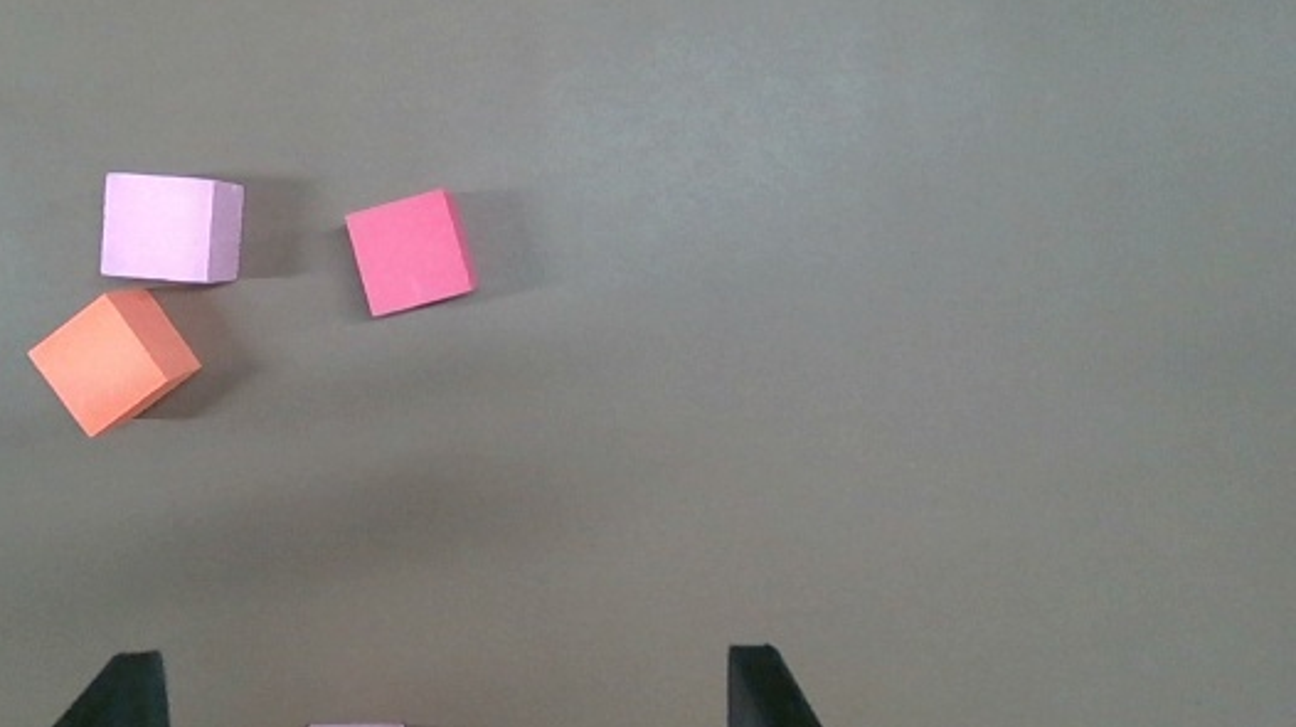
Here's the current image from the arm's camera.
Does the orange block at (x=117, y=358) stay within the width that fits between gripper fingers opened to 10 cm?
Yep
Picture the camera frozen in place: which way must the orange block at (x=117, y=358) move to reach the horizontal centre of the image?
Right
